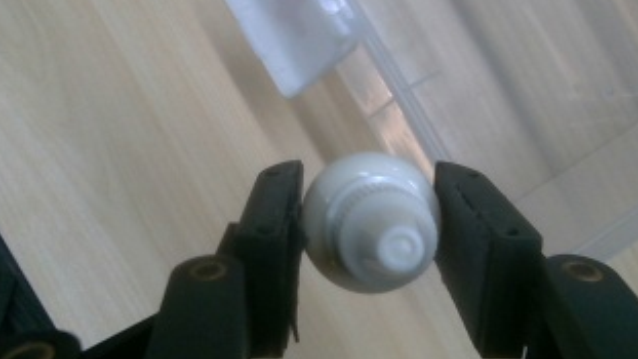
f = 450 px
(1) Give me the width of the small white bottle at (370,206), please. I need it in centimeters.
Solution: 2.6 cm
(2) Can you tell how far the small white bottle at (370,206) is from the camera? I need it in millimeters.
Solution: 81 mm
